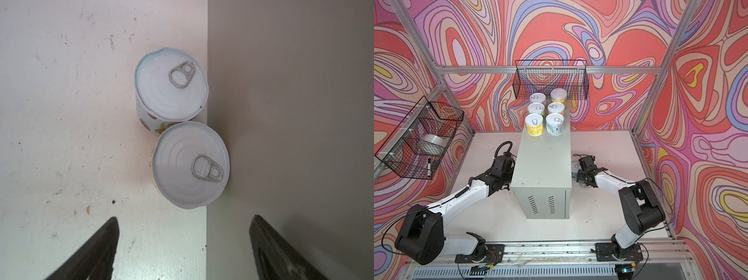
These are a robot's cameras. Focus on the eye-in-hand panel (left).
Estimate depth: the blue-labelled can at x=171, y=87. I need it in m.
0.155m
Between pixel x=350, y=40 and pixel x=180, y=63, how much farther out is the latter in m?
0.090m
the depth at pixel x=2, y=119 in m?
0.161m
